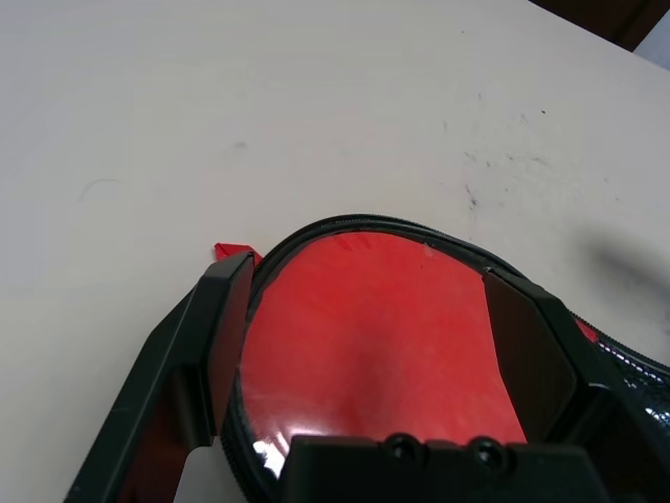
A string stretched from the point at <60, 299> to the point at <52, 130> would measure ten centimetres.
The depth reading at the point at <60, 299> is seventeen centimetres.
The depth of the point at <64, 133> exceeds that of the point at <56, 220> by three centimetres.
